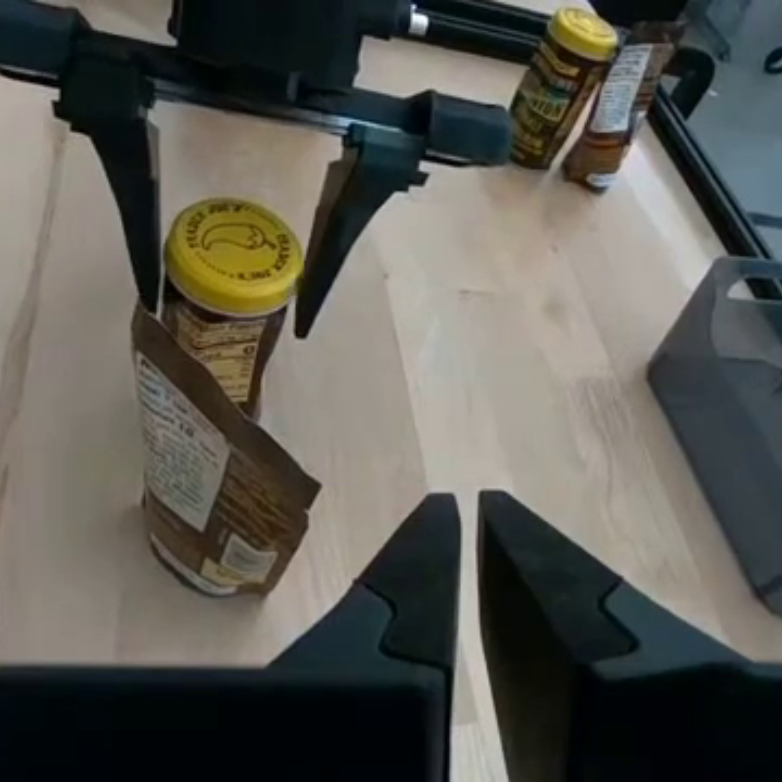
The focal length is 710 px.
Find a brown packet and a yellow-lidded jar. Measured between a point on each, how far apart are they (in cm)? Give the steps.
Brown packet: at (229, 487), depth ≈ 23.1 cm
Yellow-lidded jar: at (233, 257), depth ≈ 25.1 cm
Offset across the image ≈ 8.0 cm
Depth offset = 25.1 - 23.1 = 2.0 cm
Straight-line distance = √(offset across the image² + depth offset²) = √(8.0² + 2.0²) = 8.2 cm
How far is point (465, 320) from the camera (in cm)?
42.7
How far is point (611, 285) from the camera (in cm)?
49.2
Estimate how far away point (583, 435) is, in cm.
40.0
